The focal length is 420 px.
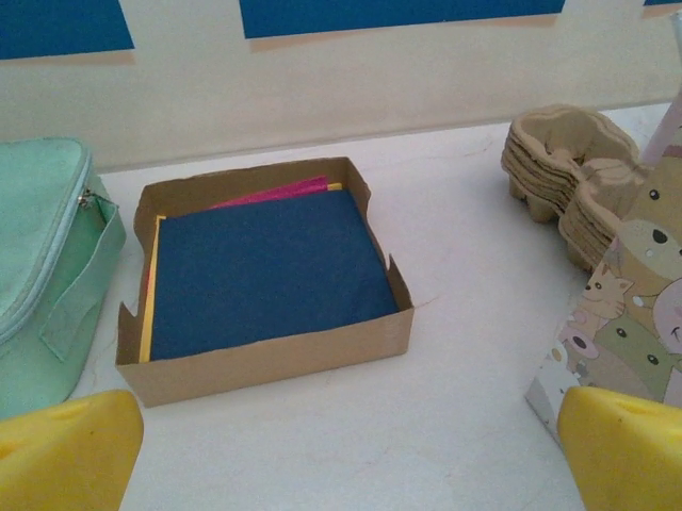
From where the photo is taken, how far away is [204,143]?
56.7cm

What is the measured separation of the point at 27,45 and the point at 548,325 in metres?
0.596

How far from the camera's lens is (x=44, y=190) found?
35.1 cm

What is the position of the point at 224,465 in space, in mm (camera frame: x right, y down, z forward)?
(-79, 141, 279)

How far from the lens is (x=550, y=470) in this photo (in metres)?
0.275

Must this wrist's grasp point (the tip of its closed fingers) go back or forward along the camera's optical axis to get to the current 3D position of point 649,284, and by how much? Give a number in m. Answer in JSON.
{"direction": "forward", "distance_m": 0.093}

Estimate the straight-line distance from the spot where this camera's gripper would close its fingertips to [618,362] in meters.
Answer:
0.191

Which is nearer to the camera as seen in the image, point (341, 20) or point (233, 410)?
point (233, 410)

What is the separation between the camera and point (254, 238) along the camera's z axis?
40.9 cm

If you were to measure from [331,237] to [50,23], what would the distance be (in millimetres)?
377

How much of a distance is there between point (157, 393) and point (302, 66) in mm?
417

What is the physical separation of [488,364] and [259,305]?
0.633 feet

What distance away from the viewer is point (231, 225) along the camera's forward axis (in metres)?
0.423

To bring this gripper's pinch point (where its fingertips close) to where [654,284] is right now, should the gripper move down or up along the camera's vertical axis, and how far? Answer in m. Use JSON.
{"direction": "up", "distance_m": 0.022}

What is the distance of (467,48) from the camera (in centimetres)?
55.9

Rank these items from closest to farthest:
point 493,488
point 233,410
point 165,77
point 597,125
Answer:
point 493,488 → point 233,410 → point 597,125 → point 165,77

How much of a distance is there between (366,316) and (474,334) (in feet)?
0.304

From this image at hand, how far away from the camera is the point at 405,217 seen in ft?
1.496

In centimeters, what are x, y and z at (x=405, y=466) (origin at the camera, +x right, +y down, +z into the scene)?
(4.2, 14.1, 27.7)

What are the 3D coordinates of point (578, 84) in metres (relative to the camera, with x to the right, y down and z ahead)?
(0.363, -0.262, 0.637)

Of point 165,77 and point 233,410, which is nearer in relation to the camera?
point 233,410

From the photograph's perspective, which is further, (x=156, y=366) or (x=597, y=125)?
(x=597, y=125)

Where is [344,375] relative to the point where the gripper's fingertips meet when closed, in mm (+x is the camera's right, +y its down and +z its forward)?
(1, 59, 231)

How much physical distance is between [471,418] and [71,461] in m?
0.279

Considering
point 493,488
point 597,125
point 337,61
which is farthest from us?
point 337,61

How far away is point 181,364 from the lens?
10.86 inches

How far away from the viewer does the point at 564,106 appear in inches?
17.37
